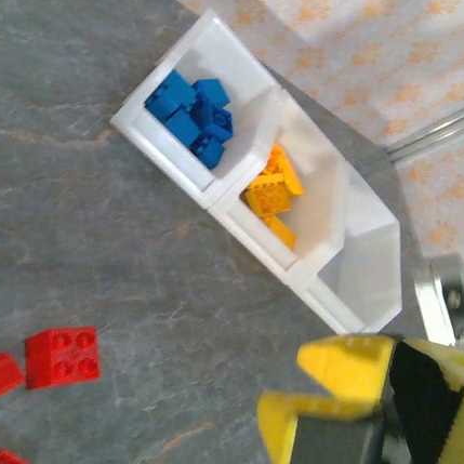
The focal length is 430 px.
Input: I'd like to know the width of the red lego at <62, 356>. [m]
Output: I'd put it at 0.031 metres.
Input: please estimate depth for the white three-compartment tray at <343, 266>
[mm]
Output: Roughly 559 millimetres from the viewpoint.
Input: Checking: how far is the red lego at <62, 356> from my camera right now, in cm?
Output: The red lego at <62, 356> sits about 24.9 centimetres away.
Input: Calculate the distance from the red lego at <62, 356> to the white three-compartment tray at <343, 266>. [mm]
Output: I get 423 millimetres.
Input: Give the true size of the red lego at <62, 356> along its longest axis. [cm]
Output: close to 4.5 centimetres
